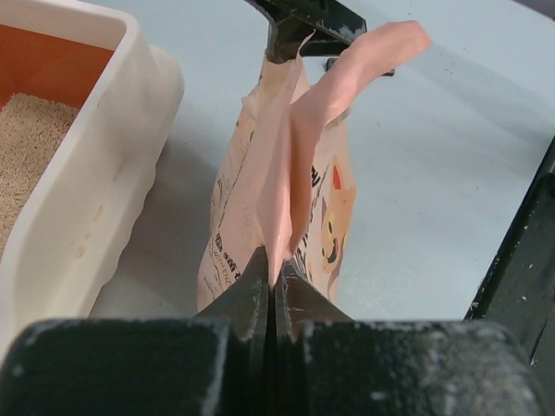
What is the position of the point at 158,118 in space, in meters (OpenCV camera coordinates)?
(-0.114, -0.085, 0.344)

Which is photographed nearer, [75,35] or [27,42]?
[75,35]

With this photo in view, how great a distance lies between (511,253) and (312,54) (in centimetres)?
35.8

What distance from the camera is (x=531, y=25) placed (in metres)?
0.603

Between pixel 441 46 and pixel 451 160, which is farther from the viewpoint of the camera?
pixel 441 46

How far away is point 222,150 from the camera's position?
1.521ft

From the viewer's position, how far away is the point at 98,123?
0.285 metres

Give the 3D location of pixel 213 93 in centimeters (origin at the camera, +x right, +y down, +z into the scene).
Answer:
(-8.9, -15.8, 49.9)

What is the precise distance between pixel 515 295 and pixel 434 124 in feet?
0.798

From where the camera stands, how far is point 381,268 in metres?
0.418

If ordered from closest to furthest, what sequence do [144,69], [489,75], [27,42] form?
[144,69]
[27,42]
[489,75]

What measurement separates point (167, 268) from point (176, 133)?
178 mm

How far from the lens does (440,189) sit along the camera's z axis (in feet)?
1.525

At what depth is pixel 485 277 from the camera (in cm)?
42.3

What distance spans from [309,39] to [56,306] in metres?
0.265

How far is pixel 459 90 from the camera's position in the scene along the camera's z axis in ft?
1.755

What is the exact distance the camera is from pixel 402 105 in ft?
1.690

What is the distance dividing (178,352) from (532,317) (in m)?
0.487

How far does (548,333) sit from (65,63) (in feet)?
2.024

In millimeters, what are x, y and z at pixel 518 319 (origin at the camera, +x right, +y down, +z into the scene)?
(270, 125, 402)

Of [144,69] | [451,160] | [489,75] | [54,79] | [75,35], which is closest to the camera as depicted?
[144,69]

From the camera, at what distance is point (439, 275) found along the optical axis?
0.419 meters

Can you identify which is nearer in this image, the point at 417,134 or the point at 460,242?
the point at 460,242
